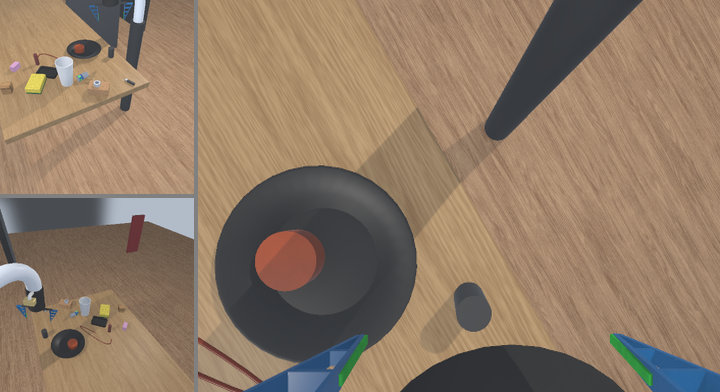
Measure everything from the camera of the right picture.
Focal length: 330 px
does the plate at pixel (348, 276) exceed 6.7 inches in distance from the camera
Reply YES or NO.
YES.
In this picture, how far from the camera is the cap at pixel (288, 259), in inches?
The cap at pixel (288, 259) lies at roughly 11.3 inches from the camera.
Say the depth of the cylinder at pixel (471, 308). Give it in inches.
The camera is separated from the cylinder at pixel (471, 308) by 10.8 inches.
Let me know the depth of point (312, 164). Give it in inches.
As far as I can tell, point (312, 164) is 12.5 inches from the camera.
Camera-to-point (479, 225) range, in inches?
Measured from the camera, point (479, 225) is 12.8 inches away.
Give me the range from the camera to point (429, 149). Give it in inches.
In this image, the depth of point (429, 149) is roughly 12.8 inches.
